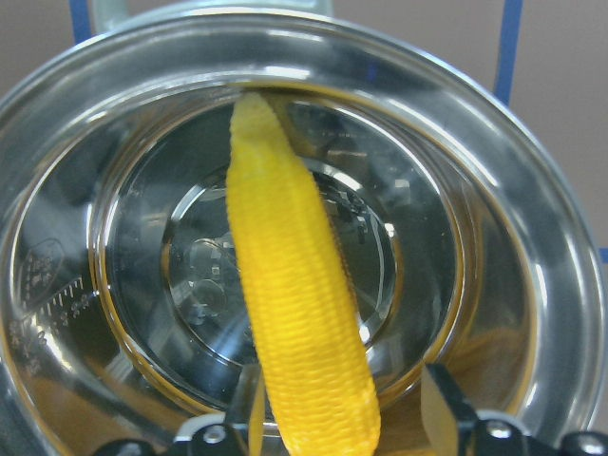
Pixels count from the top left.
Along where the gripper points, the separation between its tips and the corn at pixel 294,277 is 3.0 centimetres.
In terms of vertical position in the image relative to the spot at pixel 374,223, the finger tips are further down.
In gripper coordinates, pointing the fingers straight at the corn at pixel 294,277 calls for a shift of 1.7 centimetres left and 3.4 centimetres up.
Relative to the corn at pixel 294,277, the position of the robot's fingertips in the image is lower.
